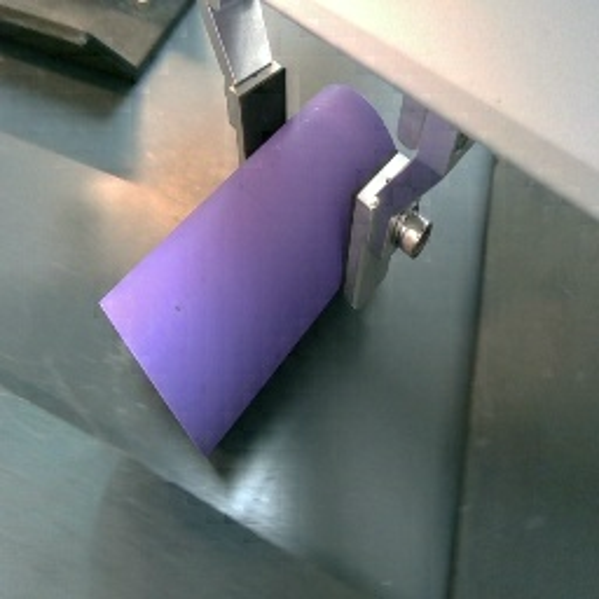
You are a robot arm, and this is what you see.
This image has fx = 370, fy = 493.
pixel 281,171 observed depth	130 millimetres.
camera depth of pixel 476,76	61 millimetres.
pixel 356,494 distance to camera	129 millimetres.
pixel 527,518 camera depth	103 millimetres.
range to pixel 129,204	182 millimetres.
range to pixel 127,26	232 millimetres.
real distance pixel 127,26 to pixel 356,494	246 millimetres.
